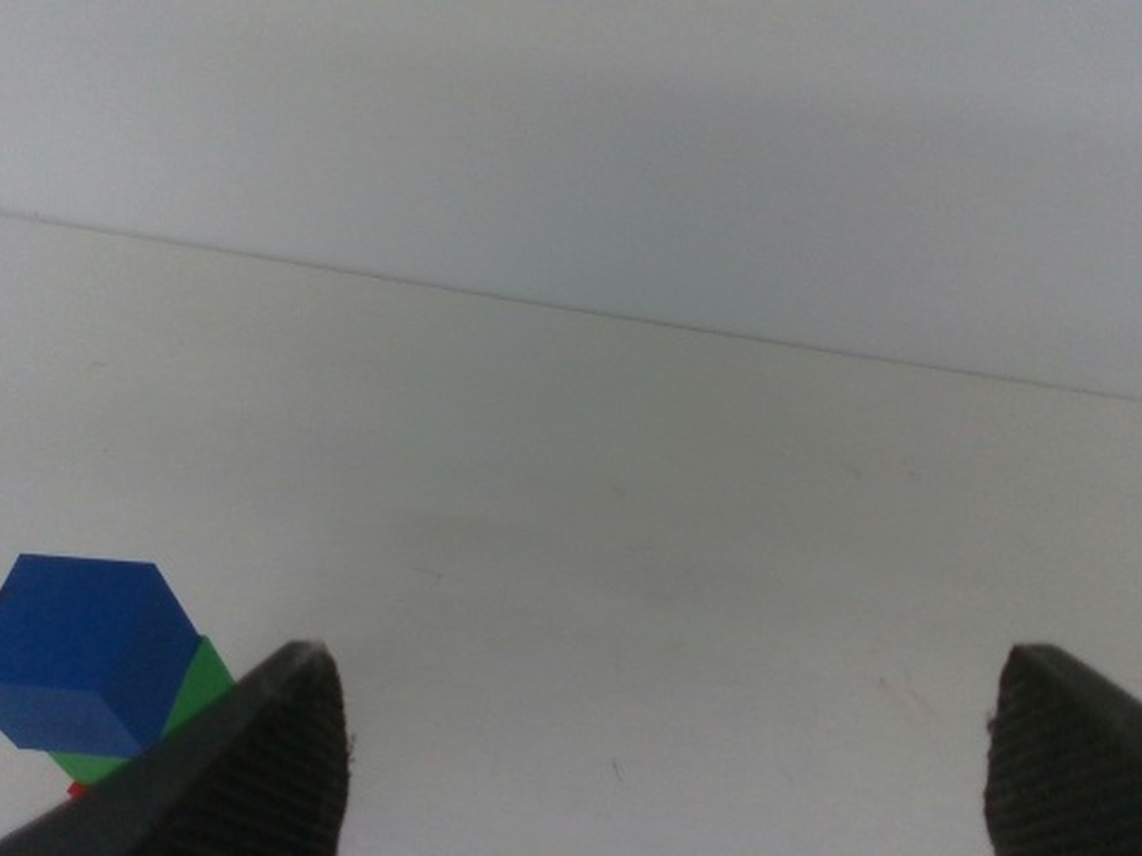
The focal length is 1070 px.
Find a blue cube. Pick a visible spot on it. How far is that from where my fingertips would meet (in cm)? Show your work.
Where the fingertips would meet: pixel (664, 723), depth ≈ 11.9 cm
Blue cube: pixel (77, 657), depth ≈ 37.1 cm
Forward = object depth - fingertip depth = 37.1 - 11.9 = 25.2 cm
Right of the fingertips ≈ -18.6 cm
Down from the fingertips ≈ 4.5 cm
Total distance = sqrt(forward^2 + right^2 + down^2) = sqrt(25.2^2 + (-18.6)^2 + 4.5^2) = 31.6 cm
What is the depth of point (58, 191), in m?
0.750
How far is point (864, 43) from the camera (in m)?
0.518
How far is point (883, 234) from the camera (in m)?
0.589
